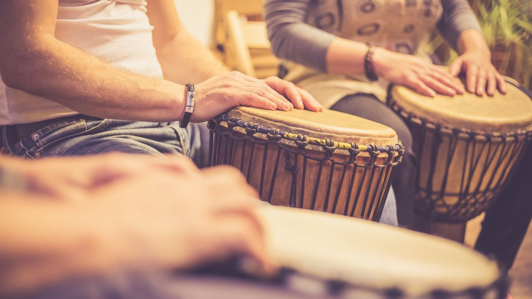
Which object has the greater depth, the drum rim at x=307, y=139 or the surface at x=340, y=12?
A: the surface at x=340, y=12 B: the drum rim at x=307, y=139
A
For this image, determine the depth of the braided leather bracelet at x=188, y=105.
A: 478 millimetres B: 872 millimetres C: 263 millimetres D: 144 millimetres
B
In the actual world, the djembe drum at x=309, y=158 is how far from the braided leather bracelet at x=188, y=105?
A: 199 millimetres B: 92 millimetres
A
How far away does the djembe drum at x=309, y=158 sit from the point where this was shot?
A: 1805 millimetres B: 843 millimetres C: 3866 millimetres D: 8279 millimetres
B
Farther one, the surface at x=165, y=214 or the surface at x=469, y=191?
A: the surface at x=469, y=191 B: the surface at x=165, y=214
A
